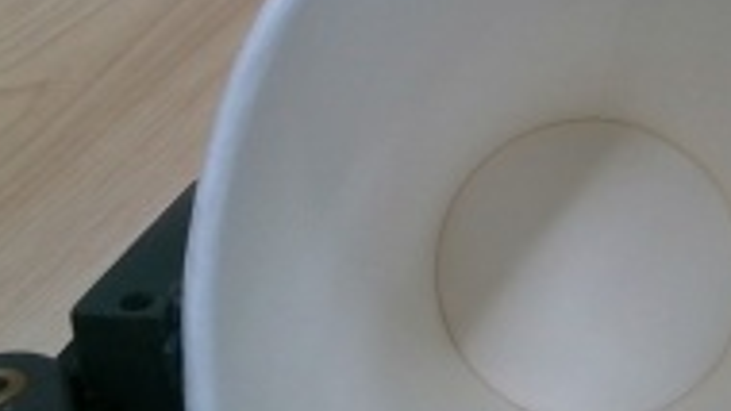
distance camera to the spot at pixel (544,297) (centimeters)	13.0
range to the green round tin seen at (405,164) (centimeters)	Not in this picture.
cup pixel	(659,240)
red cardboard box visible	0.
